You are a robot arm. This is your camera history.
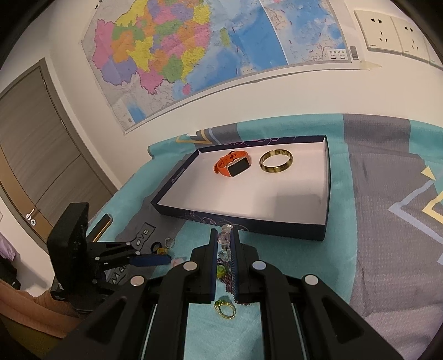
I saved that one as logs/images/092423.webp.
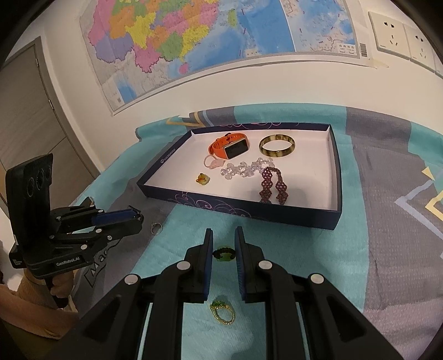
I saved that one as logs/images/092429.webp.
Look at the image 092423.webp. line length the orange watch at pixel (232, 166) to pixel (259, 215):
116 millimeters
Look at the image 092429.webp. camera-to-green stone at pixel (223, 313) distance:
123 millimeters
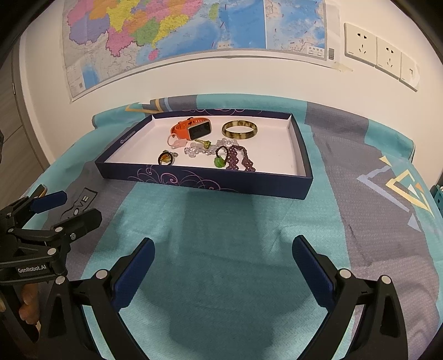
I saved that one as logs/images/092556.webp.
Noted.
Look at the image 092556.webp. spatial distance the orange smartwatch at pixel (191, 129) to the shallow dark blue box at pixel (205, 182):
124 millimeters
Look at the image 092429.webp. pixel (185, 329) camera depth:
117 millimeters
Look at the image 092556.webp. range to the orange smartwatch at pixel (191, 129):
260 millimeters
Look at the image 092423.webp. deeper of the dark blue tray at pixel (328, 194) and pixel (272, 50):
pixel (272, 50)
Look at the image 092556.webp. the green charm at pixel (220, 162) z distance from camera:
211 millimeters
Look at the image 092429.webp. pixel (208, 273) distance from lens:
80 millimeters
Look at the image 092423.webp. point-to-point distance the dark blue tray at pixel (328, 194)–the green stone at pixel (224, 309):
171 millimeters
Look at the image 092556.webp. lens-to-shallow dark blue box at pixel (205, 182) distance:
183 millimeters
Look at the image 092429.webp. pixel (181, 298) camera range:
64 millimeters
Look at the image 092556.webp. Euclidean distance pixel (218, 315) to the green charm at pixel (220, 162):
169 millimeters
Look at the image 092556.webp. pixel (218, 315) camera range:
99 millimeters
